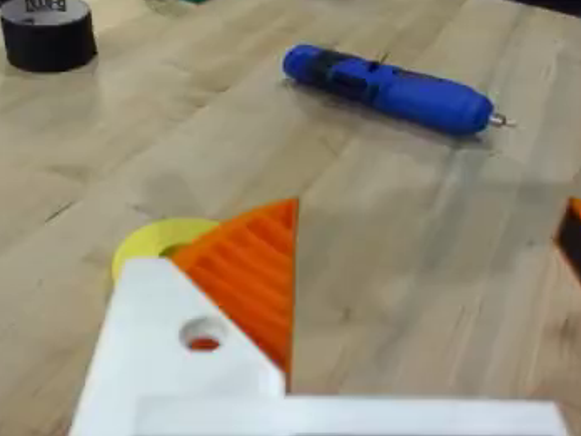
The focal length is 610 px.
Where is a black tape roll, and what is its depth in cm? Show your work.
Location: (47, 32)
Opposite edges: (3, 38), (93, 27)
Apparent span = √((93 - 3)² + (38 - 27)²) = 91 px
Physical span ≈ 8.2 cm
Distance = focal length · physical span / apparent span = 610 · 8.2 / 91 = 55.0 cm
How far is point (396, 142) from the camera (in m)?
0.55
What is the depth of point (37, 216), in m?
0.42
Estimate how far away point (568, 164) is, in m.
0.54
